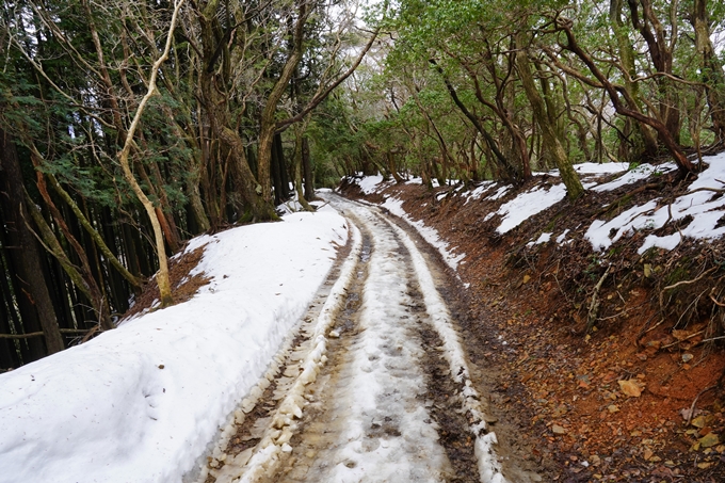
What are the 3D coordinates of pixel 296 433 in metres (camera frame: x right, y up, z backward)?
(-0.68, -2.00, -3.92)

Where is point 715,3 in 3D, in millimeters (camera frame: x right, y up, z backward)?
(8439, 5677, -8969)

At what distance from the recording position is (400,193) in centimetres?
2645

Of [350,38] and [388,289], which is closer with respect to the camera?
[388,289]

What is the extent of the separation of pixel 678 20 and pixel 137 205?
19375 mm

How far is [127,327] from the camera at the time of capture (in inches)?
216

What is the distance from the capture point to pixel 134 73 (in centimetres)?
1317

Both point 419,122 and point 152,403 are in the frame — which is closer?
point 152,403

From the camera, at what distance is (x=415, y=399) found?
430 cm

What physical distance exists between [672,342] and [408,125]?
17687mm

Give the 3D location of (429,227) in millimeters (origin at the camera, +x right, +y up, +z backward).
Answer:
(2809, 584, -15836)

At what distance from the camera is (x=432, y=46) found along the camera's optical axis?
358 inches

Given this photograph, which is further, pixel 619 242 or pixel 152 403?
pixel 619 242

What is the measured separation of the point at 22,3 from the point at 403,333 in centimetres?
1217

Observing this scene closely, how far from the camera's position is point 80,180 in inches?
365

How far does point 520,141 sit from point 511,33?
5.24m

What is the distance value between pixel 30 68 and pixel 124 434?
12.1 m

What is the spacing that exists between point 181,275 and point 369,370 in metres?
8.65

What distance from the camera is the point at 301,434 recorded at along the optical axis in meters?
3.91

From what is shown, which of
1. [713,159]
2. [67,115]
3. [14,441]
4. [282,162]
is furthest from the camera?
[282,162]

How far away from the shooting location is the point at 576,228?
683cm

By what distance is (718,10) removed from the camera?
8.83m

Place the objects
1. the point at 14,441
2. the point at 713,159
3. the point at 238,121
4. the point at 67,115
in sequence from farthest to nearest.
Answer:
the point at 238,121 > the point at 67,115 > the point at 713,159 > the point at 14,441
